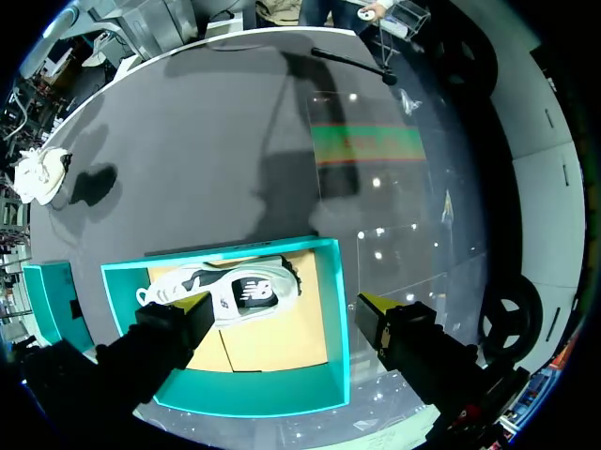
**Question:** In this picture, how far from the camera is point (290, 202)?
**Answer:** about 37.1 cm

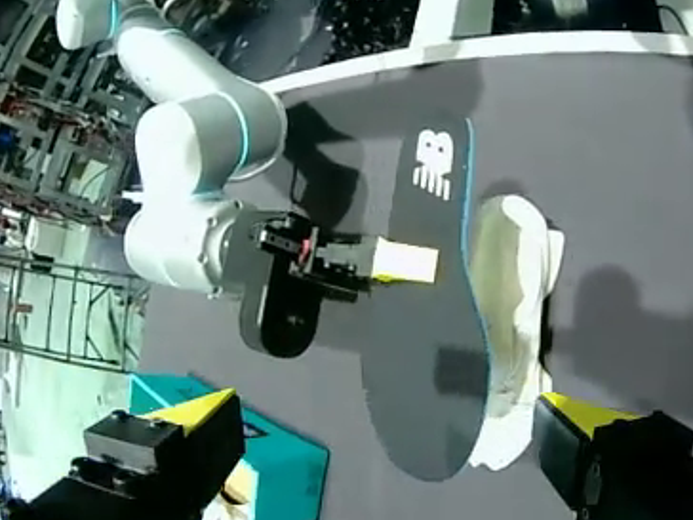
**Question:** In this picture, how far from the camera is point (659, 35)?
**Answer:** about 37.1 cm

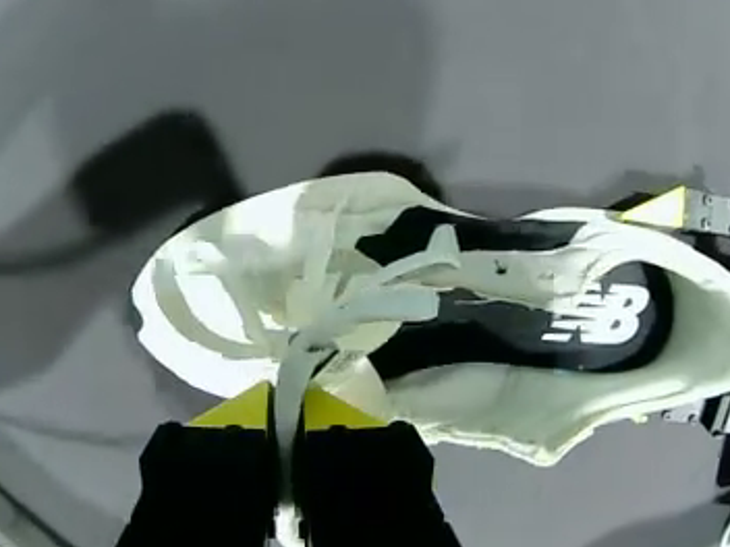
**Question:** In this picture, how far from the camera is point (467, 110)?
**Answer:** about 21.4 cm

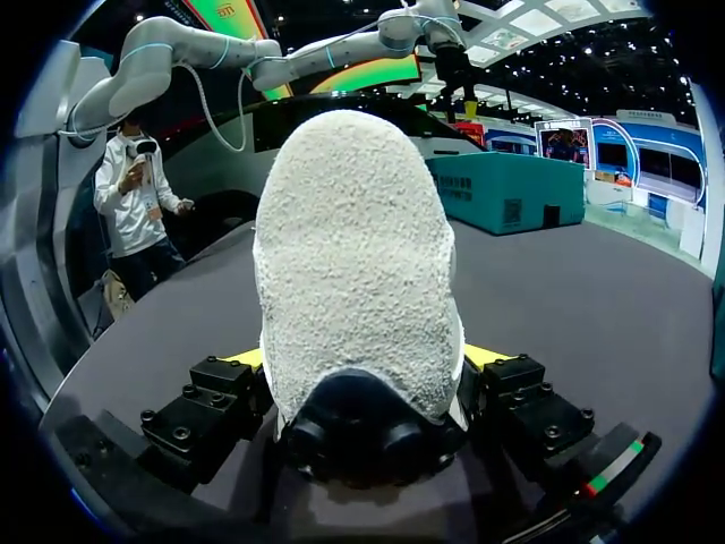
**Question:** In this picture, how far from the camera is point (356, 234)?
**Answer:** about 6.4 cm

